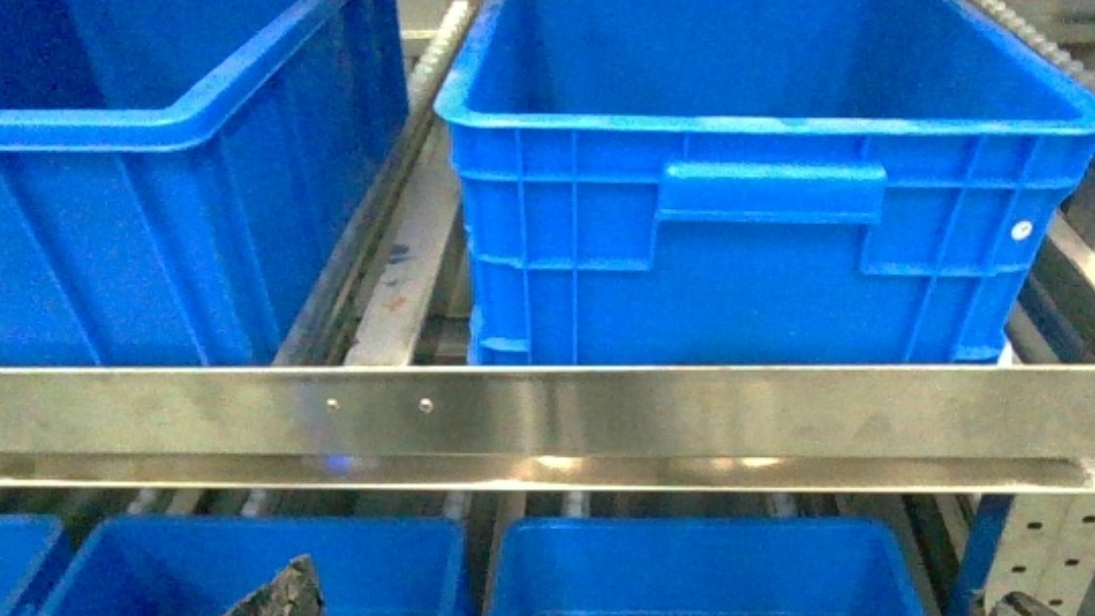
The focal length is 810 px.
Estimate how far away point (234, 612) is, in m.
0.088
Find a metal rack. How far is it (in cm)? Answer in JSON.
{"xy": [1049, 434], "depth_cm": 45.0}
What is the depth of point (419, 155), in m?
0.780
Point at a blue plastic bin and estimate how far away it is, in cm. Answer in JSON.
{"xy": [868, 230], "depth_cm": 41.8}
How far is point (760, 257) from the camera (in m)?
0.431
